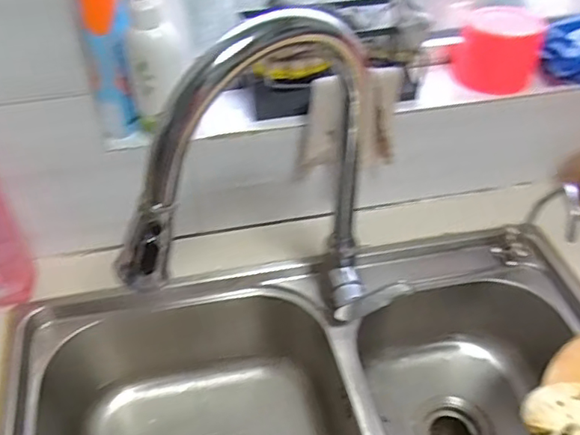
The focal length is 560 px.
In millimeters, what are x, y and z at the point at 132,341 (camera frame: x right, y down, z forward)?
(-224, 177, 771)

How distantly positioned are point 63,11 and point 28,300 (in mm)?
363

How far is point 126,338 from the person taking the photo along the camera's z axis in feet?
2.511

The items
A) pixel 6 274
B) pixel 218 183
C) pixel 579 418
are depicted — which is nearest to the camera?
pixel 579 418

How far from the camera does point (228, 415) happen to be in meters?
0.826

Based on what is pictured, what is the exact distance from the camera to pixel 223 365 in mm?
836

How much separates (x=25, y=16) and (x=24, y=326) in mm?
358

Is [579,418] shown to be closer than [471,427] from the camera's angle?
Yes

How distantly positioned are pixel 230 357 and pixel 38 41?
499mm

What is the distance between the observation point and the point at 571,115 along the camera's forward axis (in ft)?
2.839

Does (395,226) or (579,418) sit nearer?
(579,418)

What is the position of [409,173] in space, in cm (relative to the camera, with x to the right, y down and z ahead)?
(19.1, -6.9, 91.1)

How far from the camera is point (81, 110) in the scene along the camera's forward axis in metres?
0.654

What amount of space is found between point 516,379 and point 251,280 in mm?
413

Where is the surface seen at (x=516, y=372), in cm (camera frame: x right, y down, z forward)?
(33.0, 22.7, 81.0)

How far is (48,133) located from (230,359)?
1.362 feet

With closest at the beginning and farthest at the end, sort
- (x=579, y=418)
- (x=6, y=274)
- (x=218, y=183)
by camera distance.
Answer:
(x=579, y=418)
(x=6, y=274)
(x=218, y=183)

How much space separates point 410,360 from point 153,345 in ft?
1.256

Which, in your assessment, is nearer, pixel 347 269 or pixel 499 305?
pixel 347 269

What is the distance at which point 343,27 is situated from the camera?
0.463 metres

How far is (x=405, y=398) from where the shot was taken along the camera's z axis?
789 millimetres

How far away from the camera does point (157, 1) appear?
24.12 inches

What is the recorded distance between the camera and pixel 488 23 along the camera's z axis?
0.768 meters
